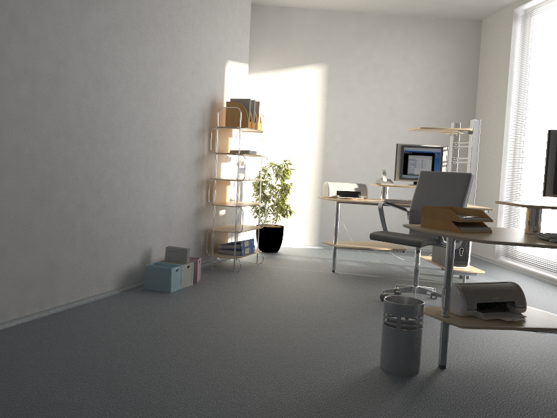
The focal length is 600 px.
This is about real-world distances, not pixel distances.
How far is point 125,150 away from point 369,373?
257cm

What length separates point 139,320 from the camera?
152 inches

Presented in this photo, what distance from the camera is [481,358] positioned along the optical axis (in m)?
3.46

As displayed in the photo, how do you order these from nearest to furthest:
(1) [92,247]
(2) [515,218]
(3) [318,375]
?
1. (3) [318,375]
2. (1) [92,247]
3. (2) [515,218]

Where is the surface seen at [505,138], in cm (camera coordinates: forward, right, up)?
(707, 263, 82)

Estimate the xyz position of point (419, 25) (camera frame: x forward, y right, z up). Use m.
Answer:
(7.66, 1.78, 2.32)

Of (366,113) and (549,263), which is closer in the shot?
(549,263)

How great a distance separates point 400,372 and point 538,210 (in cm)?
115

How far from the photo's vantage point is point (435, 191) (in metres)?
4.98

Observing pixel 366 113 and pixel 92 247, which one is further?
pixel 366 113

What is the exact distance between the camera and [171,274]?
4.69 m

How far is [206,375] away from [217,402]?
326 mm

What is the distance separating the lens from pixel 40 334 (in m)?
3.44

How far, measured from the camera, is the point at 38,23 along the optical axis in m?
3.64

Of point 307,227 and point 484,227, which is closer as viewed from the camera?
point 484,227

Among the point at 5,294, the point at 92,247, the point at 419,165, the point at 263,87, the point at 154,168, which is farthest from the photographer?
the point at 263,87

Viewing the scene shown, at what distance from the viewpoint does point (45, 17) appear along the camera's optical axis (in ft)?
12.1

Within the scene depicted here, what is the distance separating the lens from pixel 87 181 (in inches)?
164

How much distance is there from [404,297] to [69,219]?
7.44 ft

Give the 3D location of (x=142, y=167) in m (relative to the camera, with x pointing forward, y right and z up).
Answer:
(4.82, -1.10, 0.33)

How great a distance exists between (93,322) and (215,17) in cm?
336

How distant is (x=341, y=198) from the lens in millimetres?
6006

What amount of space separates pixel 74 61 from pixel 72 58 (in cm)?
3
